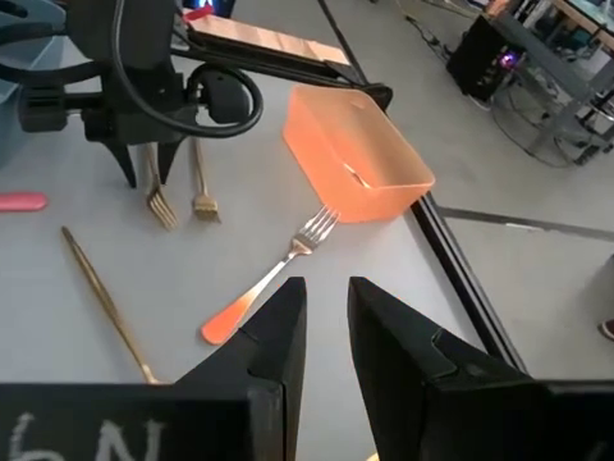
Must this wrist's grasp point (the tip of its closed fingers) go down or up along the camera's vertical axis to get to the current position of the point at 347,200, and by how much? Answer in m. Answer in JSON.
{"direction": "up", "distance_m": 0.050}

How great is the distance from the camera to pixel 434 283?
47.6cm

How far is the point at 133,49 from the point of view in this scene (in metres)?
0.248

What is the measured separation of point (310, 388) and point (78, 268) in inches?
8.32

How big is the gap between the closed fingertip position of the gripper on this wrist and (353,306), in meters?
0.012

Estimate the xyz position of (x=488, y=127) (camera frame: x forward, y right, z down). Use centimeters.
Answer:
(303.4, 131.2, -74.9)

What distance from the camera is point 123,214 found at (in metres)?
0.379

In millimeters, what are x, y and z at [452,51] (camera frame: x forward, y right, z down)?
(3727, 1301, -1602)

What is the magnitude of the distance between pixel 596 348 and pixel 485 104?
2.115 metres

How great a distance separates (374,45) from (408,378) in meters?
3.565

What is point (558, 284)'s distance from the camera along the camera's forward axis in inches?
82.46

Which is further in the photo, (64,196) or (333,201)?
(333,201)

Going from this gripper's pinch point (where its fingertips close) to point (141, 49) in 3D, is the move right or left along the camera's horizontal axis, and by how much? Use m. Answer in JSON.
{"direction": "left", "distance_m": 0.109}

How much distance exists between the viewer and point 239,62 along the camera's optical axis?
24.49 inches

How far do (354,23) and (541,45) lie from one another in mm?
1422

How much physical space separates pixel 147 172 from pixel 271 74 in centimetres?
30.7

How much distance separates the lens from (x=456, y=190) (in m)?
2.310

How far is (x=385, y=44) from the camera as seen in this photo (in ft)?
11.099

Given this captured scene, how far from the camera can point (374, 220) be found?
0.511 m

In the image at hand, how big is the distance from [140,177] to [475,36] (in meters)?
3.492

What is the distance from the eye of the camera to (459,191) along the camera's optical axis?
7.634ft

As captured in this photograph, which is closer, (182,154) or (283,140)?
(182,154)

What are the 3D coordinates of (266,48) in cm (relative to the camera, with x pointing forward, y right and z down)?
(67.0, -6.6, -29.7)

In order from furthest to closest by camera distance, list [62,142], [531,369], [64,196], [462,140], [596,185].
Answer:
[596,185] → [462,140] → [531,369] → [62,142] → [64,196]

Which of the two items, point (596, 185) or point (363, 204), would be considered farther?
point (596, 185)

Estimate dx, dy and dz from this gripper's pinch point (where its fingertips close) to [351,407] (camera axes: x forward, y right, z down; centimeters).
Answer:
(23.3, 2.8, 12.8)

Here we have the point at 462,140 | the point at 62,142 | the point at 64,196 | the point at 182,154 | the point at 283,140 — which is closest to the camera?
the point at 64,196
